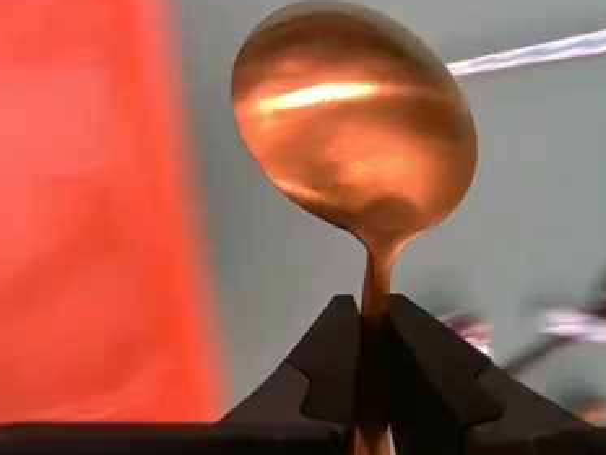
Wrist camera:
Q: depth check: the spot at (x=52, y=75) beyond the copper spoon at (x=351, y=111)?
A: Yes.
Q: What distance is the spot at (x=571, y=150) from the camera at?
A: About 11.3 inches.
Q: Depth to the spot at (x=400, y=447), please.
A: About 3.3 inches.
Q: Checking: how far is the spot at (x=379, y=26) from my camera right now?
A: About 3.9 inches.
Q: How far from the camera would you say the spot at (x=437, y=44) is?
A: About 10.1 inches.
